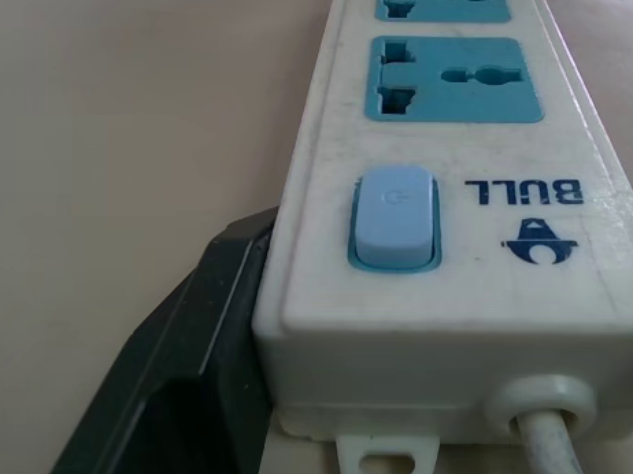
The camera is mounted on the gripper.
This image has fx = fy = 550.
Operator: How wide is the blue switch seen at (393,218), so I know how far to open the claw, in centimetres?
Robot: 1 cm
